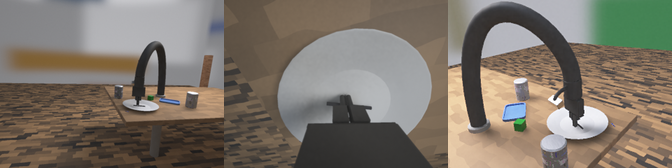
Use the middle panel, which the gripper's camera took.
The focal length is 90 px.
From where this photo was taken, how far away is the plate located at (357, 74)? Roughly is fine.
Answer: 145 millimeters
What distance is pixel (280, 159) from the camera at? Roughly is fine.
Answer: 1316 millimeters
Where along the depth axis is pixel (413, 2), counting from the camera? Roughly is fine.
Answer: 112 millimeters
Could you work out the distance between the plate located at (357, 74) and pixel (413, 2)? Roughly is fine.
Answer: 111 millimeters
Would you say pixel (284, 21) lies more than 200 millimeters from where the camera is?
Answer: no
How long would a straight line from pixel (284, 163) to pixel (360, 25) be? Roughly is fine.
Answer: 1966 millimeters
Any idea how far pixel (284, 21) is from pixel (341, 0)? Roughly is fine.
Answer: 77 millimeters
